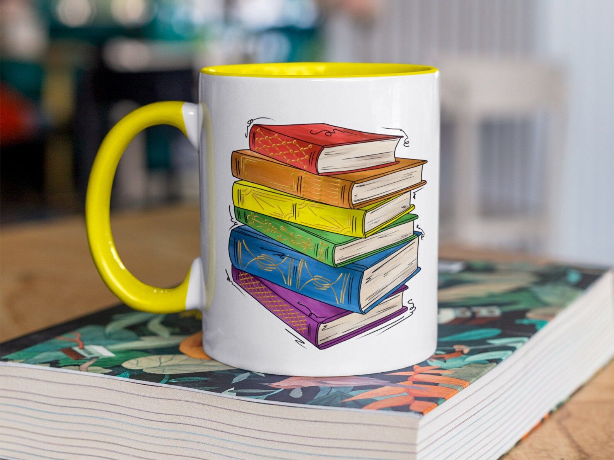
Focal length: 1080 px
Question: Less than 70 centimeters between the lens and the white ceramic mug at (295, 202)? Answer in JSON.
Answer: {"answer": true}

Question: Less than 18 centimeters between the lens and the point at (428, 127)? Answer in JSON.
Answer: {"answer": false}

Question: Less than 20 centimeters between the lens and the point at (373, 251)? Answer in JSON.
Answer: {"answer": false}

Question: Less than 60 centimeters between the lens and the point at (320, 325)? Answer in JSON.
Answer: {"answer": true}

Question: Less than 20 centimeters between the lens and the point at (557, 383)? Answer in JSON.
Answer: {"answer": false}

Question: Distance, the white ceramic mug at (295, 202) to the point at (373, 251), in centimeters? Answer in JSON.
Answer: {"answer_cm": 3.0}

